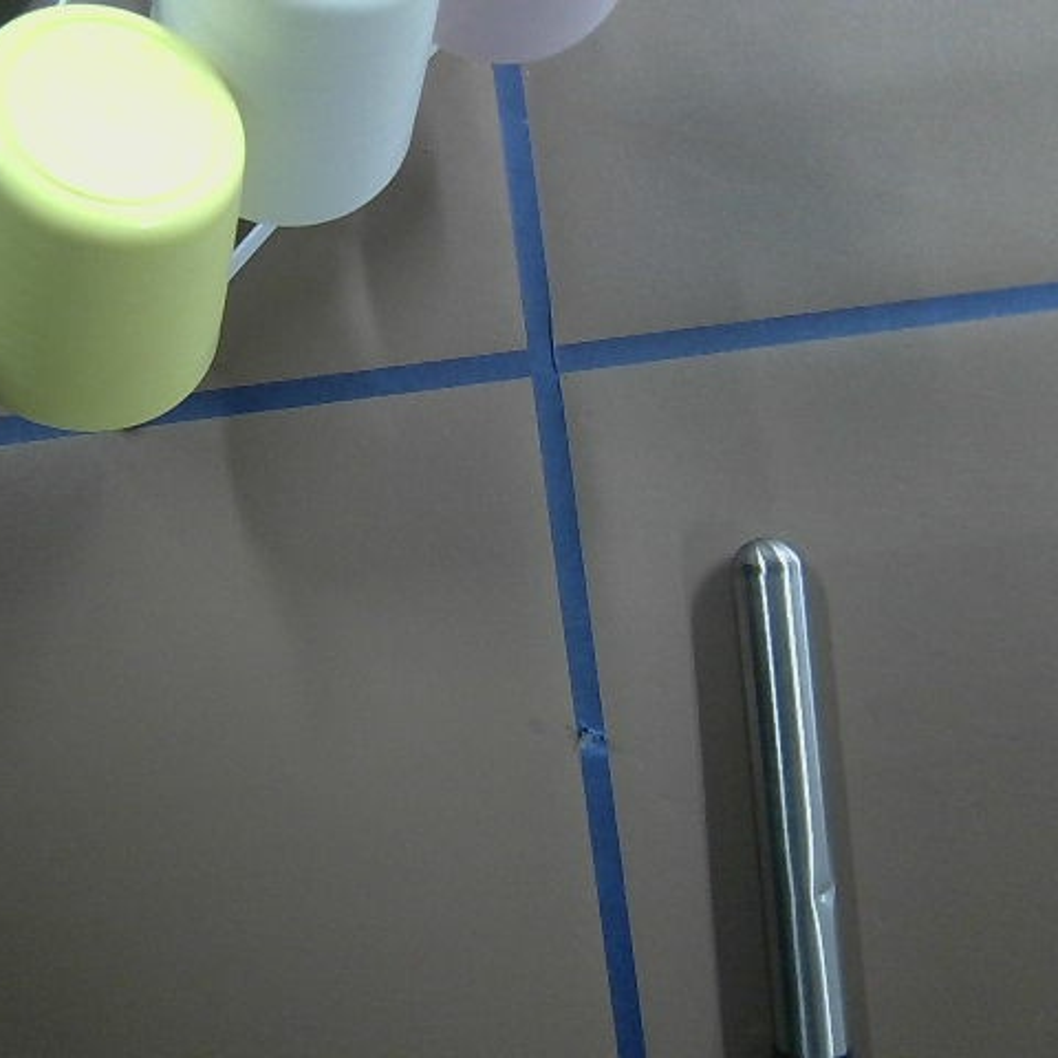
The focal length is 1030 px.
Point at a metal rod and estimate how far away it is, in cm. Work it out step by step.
Position in the image: (812, 1026)
Opposite edges: (761, 802), (823, 796)
Span in the image = √((823 - 761)² + (802 - 796)²) = 62 px
Physical span ≈ 2.0 cm
Depth = focal length · physical span / span in the image = 1030 · 2.0 / 62 = 33.2 cm
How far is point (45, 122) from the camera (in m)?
0.201
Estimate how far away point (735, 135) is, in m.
0.356
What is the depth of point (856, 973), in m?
0.359
